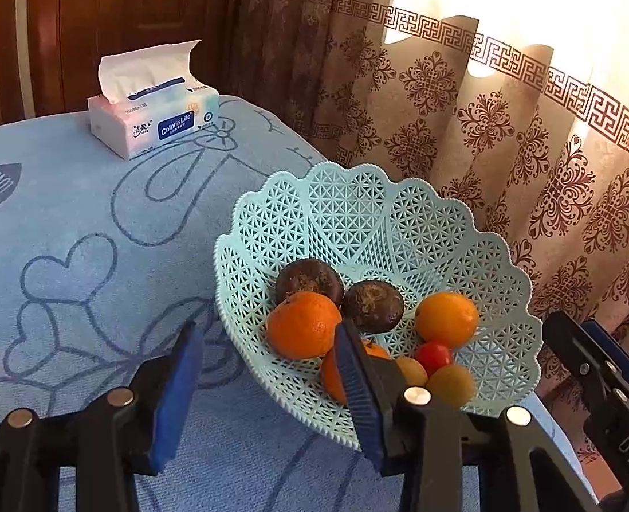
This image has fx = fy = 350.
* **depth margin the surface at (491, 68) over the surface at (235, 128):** 6.6 centimetres.
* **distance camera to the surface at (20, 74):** 79.7 centimetres.
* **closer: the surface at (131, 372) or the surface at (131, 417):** The surface at (131, 417).
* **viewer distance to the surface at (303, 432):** 17.3 centimetres.
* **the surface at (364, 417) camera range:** 8.3 centimetres.
